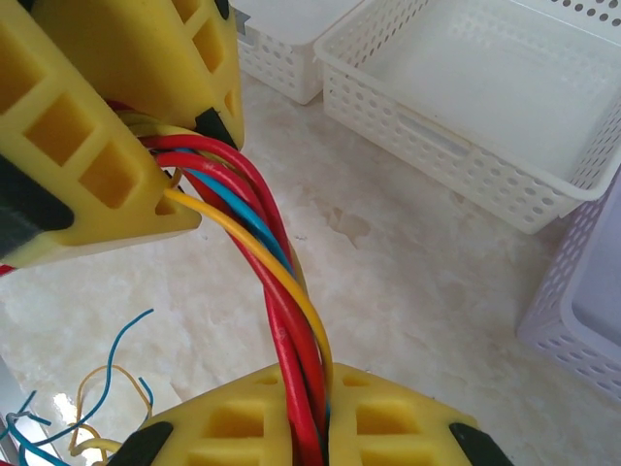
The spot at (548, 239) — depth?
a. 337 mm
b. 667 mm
a

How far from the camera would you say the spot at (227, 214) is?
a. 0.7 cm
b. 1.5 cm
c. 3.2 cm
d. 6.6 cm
d

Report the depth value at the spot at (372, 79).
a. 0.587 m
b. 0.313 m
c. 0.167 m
b

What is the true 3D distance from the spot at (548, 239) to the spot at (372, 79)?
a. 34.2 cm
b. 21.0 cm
b

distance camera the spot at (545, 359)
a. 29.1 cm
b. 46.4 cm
a

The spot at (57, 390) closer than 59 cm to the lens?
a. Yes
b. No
a

